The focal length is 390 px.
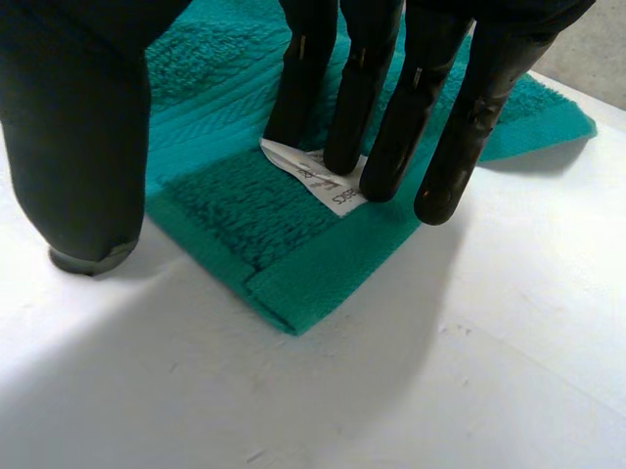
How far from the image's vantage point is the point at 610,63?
0.484 m

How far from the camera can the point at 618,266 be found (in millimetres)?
169

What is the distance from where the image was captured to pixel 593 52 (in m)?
0.487

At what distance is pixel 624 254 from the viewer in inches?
7.02

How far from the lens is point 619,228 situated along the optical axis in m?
0.197

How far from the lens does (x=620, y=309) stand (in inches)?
5.82
